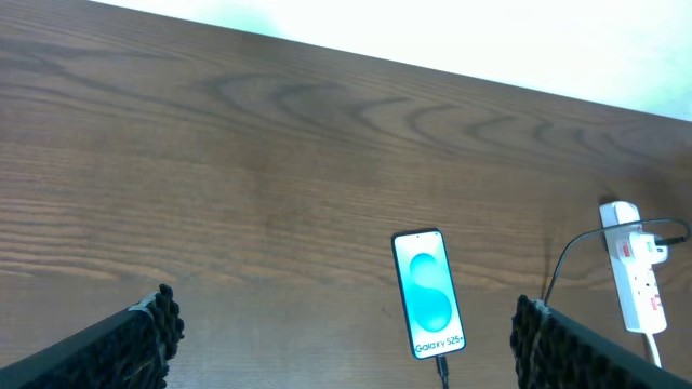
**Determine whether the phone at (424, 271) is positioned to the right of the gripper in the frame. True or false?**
true

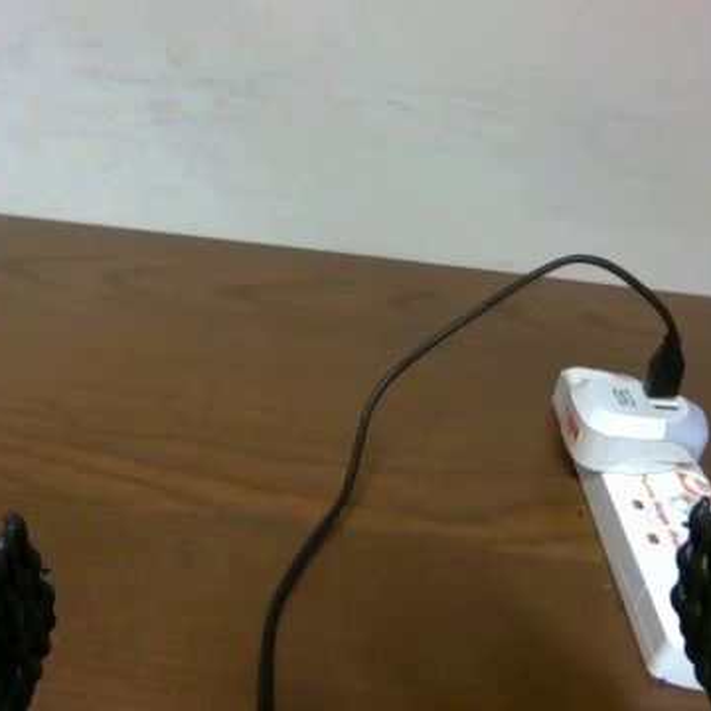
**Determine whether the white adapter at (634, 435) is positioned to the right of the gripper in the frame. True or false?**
true

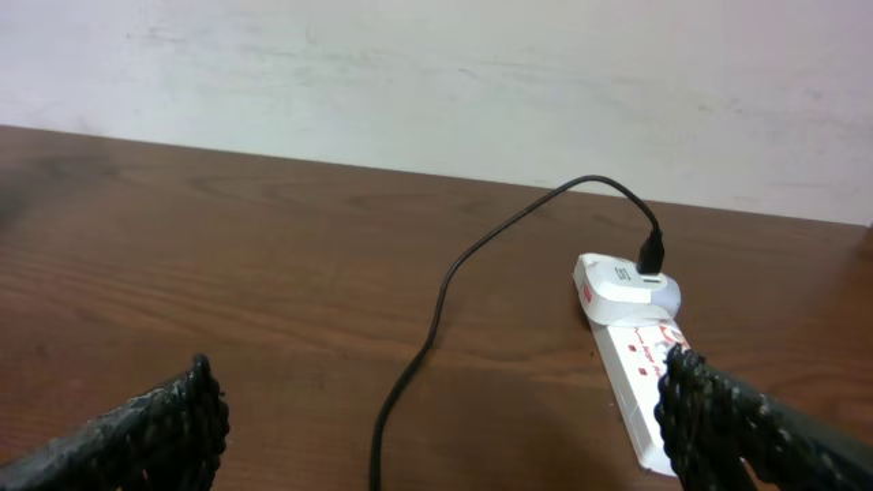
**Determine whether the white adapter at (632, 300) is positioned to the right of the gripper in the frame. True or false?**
true

